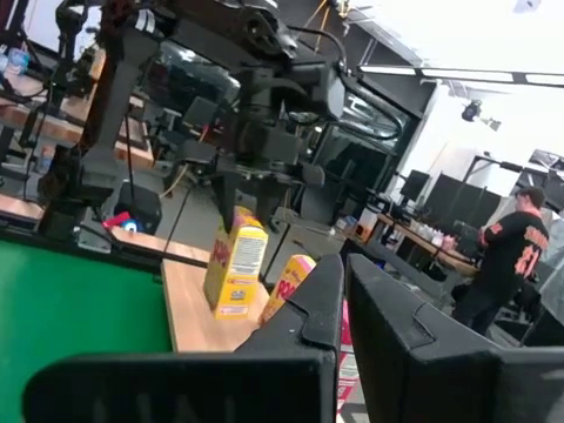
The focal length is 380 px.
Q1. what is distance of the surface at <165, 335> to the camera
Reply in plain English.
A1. 56 cm, roughly.

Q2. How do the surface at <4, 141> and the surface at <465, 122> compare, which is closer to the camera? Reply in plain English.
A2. The surface at <4, 141> is in front.

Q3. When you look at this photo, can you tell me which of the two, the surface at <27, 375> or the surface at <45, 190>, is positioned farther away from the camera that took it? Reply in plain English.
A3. Looks like the surface at <45, 190>.

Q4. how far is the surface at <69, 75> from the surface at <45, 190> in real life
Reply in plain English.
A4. Just about 122 cm.

